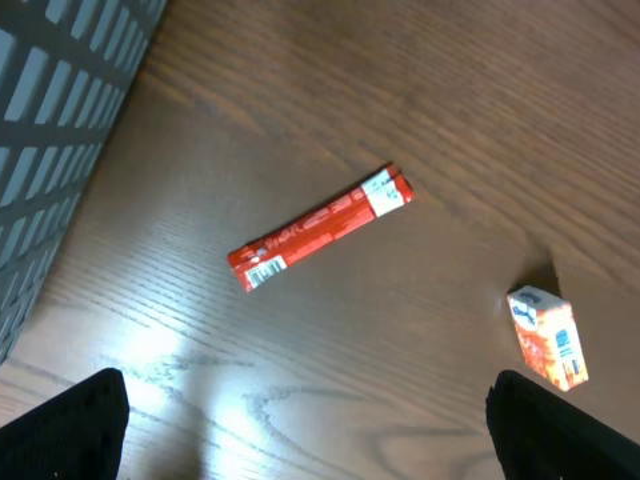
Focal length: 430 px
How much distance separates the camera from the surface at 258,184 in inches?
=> The surface at 258,184 sits about 13.7 inches away.
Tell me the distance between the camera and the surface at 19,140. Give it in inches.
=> 6.1 inches or so.
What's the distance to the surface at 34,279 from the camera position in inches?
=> 10.7 inches.
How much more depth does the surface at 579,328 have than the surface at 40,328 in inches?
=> Approximately 2.8 inches.
